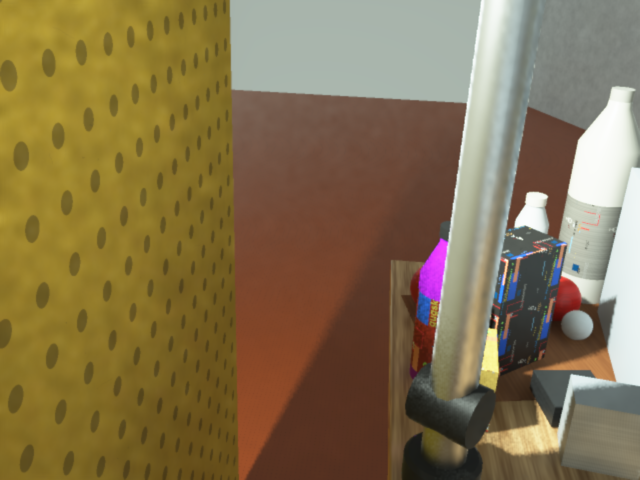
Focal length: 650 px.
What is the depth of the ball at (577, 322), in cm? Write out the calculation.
Actual span ~ 3.8 cm
Edges: (577, 310), (577, 339)
Span in the image = 339 - 310 = 29 px
Depth = focal length * actual span / span in the image = 650 * 3.8 / 29 = 85.2 cm
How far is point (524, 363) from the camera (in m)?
0.819
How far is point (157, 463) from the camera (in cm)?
78.3
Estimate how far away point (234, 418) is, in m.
1.247
